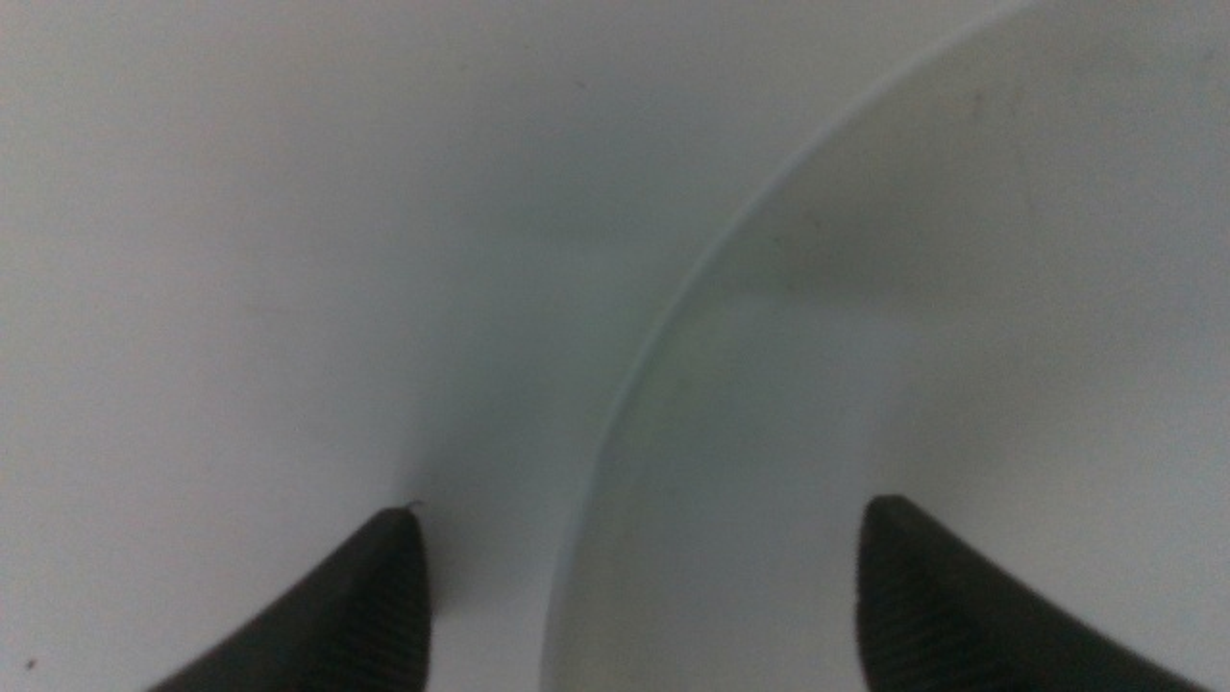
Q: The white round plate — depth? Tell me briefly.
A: Around 5in.
